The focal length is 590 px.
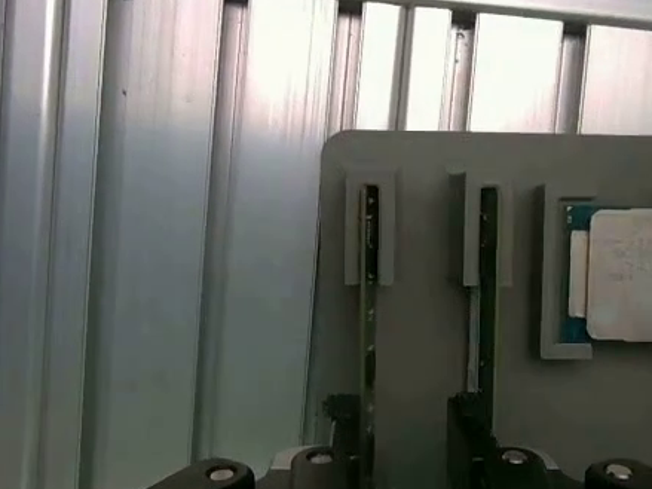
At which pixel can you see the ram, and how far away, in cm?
(369, 315), 18.5 cm

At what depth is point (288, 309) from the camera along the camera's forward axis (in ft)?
0.685

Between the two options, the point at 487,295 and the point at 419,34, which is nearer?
the point at 487,295

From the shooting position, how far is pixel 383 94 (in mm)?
203

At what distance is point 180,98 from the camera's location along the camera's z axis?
20.7 cm

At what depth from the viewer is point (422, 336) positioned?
19.9cm

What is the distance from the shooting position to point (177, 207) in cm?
20.9

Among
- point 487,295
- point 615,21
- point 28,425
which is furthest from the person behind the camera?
point 28,425

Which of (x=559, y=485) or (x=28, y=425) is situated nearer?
(x=559, y=485)

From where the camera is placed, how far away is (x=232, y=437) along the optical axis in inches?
8.38

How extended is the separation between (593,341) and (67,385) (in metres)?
0.186

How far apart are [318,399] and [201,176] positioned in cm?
8.8

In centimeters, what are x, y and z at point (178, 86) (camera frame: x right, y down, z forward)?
(-5.1, -5.5, 20.7)

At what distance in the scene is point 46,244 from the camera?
213 mm

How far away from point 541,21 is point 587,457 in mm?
154

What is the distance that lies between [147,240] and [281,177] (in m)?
0.052

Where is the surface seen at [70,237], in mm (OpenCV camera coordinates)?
(-89, -3, 212)

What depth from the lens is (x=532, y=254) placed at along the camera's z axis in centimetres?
19.4
